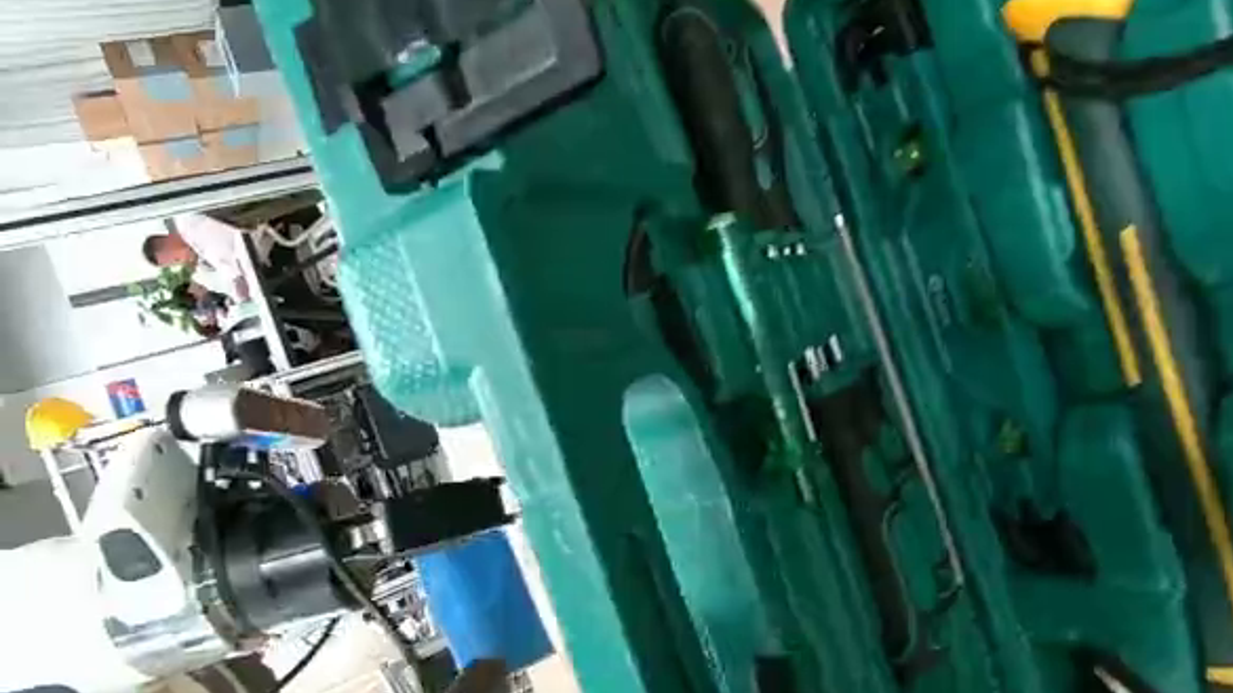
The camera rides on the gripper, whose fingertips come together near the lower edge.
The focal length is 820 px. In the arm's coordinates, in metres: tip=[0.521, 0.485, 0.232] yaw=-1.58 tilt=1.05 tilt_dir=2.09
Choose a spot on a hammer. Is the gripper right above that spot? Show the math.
Hammer: pixel (1139, 314)
Going straight down, the gripper lands at: (726, 636)
Offset right in the image ≈ -0.022 m, ignoring height (the point only appears right of the landing spot because of the viewpoint)
Offset up in the image ≈ 0.013 m
Image right, in the arm's axes = (cos(yaw), sin(yaw)) = (cos(-1.58), sin(-1.58)) = (-0.009, -1.000)
Image up, in the arm's axes = (-sin(yaw), cos(yaw)) = (1.000, -0.009)
Move = offset right × image right + offset up × image up = -0.022 × (-0.009, -1.000) + 0.013 × (1.000, -0.009) = (0.013, 0.022) m
Goal = tip + move = (0.521, 0.485) + (0.013, 0.022) = (0.534, 0.507) m
Distance to move = √(0.013² + 0.022²) = 0.026 m
Lined up (within 0.02 m)? 0.026 ≥ 0.02, so no
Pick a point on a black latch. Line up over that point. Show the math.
Black latch: pixel (435, 11)
Going straight down, the gripper lands at: (726, 636)
Offset right in the image ≈ -0.039 m
Offset up in the image ≈ 0.115 m
Image right, in the arm's axes = (cos(yaw), sin(yaw)) = (cos(-1.58), sin(-1.58)) = (-0.009, -1.000)
Image up, in the arm's axes = (-sin(yaw), cos(yaw)) = (1.000, -0.009)
Move = offset right × image right + offset up × image up = -0.039 × (-0.009, -1.000) + 0.115 × (1.000, -0.009) = (0.115, 0.038) m
Goal = tip + move = (0.521, 0.485) + (0.115, 0.038) = (0.636, 0.523) m
Distance to move = √(0.115² + 0.038²) = 0.121 m
Lined up before moving (within 0.02 m)? 0.121 ≥ 0.02, so no
